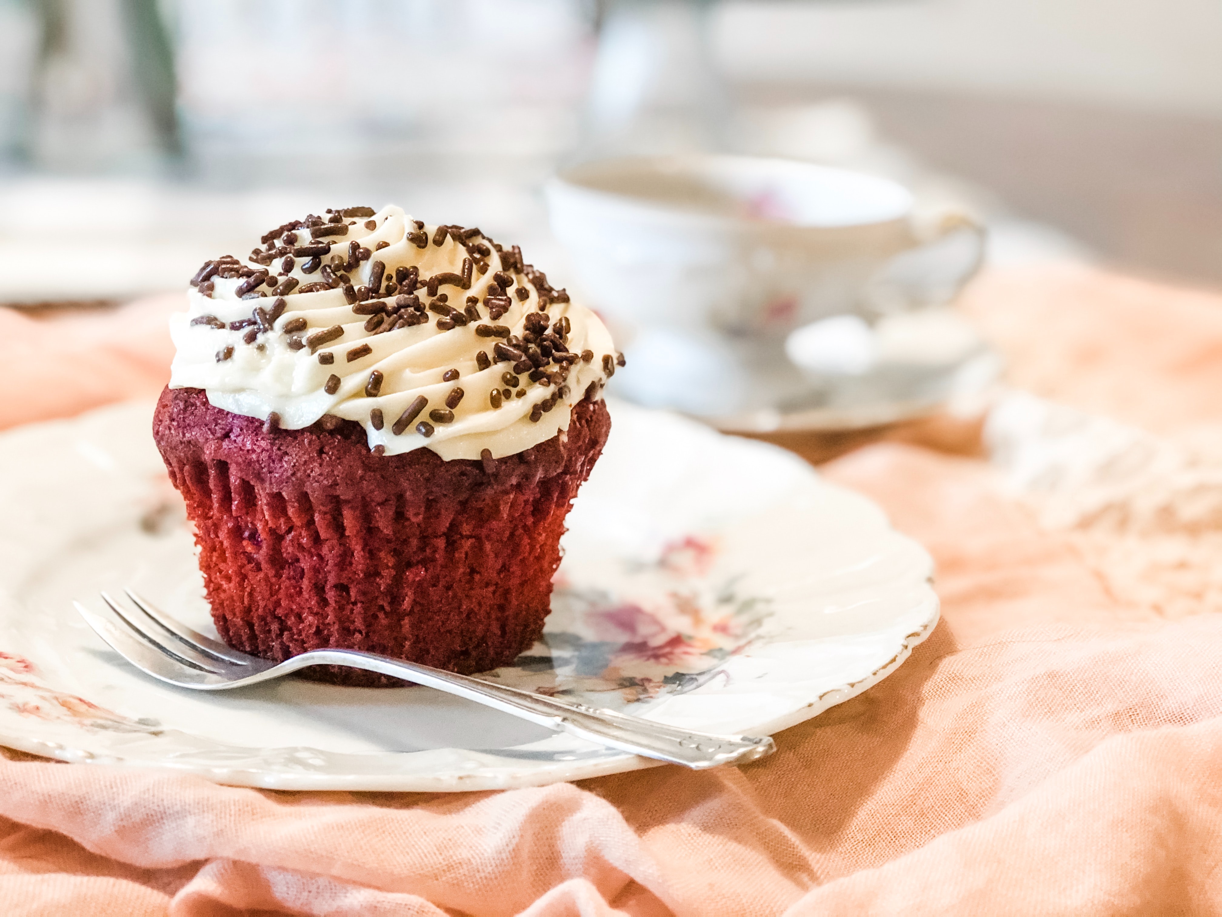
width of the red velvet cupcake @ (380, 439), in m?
0.076 m
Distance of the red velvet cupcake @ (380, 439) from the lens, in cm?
30.2 cm
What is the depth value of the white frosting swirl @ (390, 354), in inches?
12.0 in
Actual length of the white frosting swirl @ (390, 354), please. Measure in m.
0.074 m
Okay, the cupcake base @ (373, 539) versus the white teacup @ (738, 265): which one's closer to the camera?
the cupcake base
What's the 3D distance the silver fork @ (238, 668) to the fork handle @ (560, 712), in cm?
6.1 cm
